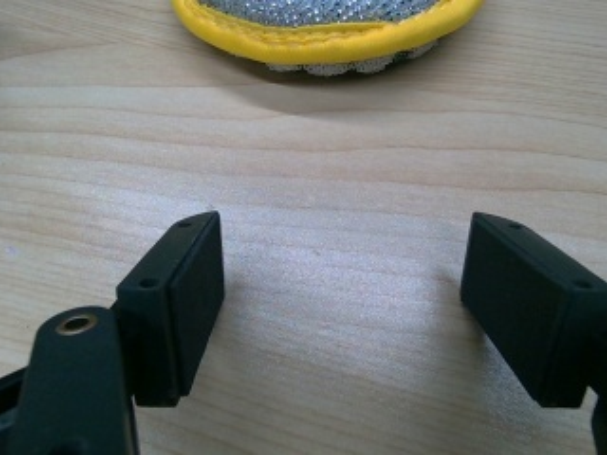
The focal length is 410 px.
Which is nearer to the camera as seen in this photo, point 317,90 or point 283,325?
point 283,325

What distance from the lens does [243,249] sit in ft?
0.372

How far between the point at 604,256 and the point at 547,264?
0.197 ft

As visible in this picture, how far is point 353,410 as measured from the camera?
9.4cm

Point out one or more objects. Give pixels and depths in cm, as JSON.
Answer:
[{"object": "scrubber", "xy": [327, 19], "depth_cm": 12.0}]

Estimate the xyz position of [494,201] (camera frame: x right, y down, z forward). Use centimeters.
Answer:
(5.6, -0.7, 11.9)

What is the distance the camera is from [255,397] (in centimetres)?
9.5

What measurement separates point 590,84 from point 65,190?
0.176 metres

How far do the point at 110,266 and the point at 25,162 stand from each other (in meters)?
0.049

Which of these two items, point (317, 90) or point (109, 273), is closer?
point (109, 273)

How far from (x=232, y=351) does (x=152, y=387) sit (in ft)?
0.112

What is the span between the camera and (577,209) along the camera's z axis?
118 millimetres

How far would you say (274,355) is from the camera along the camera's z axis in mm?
100

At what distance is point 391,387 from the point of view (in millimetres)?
96

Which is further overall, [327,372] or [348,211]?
[348,211]

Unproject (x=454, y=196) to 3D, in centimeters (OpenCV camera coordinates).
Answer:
(4.4, -0.9, 12.0)

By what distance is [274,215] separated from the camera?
0.118 metres

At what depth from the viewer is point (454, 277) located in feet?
0.355
